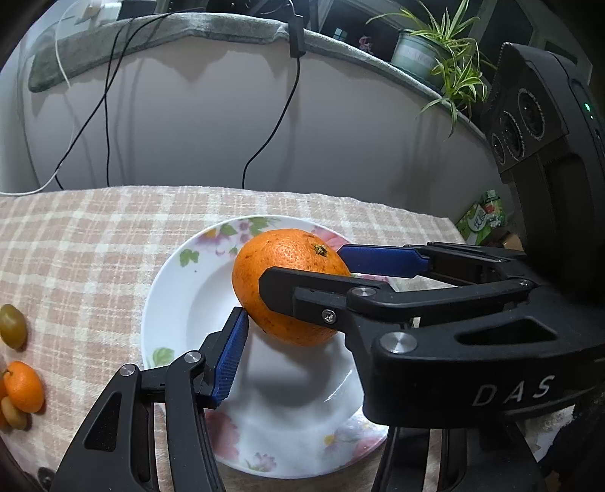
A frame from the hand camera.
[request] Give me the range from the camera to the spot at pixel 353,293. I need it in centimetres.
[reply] 6.2 centimetres
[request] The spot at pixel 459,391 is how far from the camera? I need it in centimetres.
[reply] 3.1 centimetres
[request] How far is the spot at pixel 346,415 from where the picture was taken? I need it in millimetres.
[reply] 113 millimetres
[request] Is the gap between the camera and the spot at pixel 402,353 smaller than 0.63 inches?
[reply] Nope
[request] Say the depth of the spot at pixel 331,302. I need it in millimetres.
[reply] 70 millimetres
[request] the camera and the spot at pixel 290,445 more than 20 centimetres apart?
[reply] Nope
